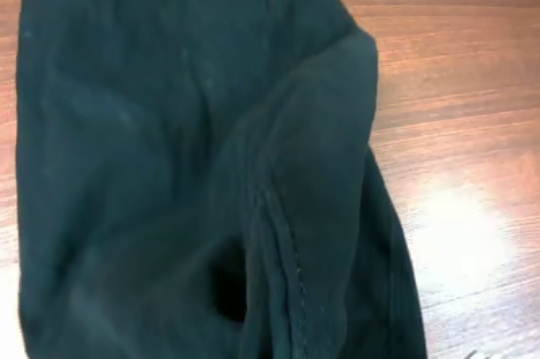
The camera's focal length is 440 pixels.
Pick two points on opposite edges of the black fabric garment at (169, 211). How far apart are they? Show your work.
Real size ≈ 29.5 cm
Opposite edges: (19, 211), (393, 211)
Size in the image = 393 - 19 = 374 px
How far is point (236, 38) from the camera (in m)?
0.37
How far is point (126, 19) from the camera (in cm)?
35.0
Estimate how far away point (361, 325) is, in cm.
35.5
